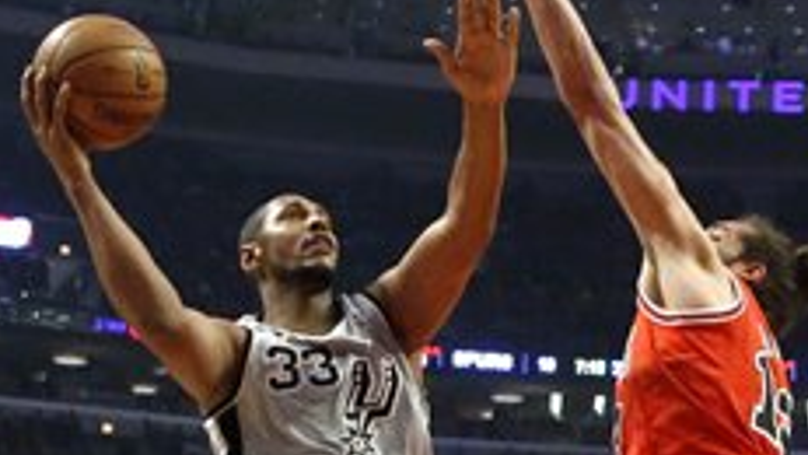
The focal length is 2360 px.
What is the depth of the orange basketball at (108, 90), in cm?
482.4
